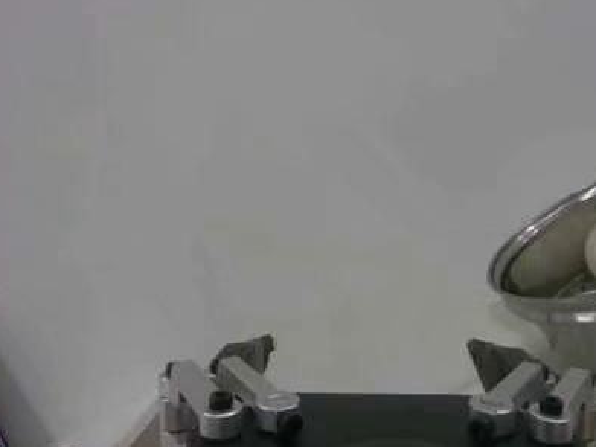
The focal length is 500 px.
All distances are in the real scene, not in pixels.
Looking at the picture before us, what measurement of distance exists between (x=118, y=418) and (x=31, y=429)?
0.632ft

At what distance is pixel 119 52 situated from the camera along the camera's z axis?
726 mm

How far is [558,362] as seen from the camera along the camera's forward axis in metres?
0.316

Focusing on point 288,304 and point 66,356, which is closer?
point 288,304

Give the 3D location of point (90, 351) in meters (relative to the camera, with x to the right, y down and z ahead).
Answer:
(-0.310, 0.193, 0.791)

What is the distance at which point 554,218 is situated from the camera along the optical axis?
45.3cm

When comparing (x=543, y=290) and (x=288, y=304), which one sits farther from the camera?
(x=288, y=304)

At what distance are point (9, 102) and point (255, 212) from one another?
1.286 feet

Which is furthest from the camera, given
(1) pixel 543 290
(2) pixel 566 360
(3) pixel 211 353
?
(3) pixel 211 353

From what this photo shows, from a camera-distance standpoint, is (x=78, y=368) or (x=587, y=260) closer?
(x=587, y=260)

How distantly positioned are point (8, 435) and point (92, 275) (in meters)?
0.300

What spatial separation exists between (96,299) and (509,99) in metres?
0.652

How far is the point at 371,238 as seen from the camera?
0.687 metres

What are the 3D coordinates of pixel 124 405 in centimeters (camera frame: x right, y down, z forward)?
(-25.8, 27.2, 78.2)

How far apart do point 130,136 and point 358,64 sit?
1.106 ft

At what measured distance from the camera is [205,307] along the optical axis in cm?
74.8

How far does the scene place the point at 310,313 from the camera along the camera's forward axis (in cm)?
71.8

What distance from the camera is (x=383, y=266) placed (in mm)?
689

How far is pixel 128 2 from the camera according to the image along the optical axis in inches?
28.15

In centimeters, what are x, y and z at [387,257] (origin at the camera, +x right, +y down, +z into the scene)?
(12.5, 4.6, 68.6)

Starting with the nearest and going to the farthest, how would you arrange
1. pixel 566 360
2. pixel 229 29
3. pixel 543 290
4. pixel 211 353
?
pixel 566 360, pixel 543 290, pixel 229 29, pixel 211 353

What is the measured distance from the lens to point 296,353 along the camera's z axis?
28.77 inches

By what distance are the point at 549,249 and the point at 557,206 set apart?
0.044m
